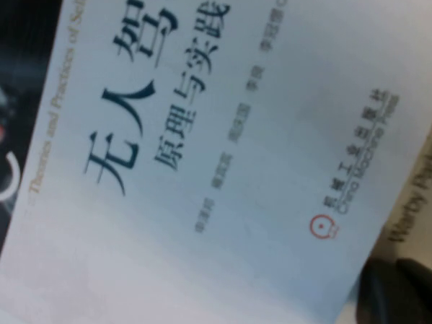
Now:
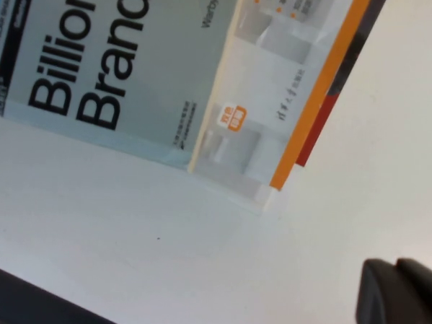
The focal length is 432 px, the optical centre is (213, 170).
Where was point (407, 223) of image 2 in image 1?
out of view
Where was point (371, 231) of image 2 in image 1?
out of view
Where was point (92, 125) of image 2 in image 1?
out of view
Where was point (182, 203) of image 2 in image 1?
out of view
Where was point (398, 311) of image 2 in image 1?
on the gripper
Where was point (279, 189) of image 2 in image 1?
out of view
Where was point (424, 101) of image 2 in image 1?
out of view
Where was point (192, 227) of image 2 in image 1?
out of view
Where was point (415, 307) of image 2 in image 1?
on the gripper
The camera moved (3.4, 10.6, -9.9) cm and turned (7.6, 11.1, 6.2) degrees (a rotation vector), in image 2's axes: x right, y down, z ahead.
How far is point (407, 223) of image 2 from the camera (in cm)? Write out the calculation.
In image 1: out of view, so can't triangulate
Depth by eye ~ 31.6 cm
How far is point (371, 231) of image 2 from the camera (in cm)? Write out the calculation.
In image 1: out of view, so can't triangulate
Depth by eye ~ 31.8 cm
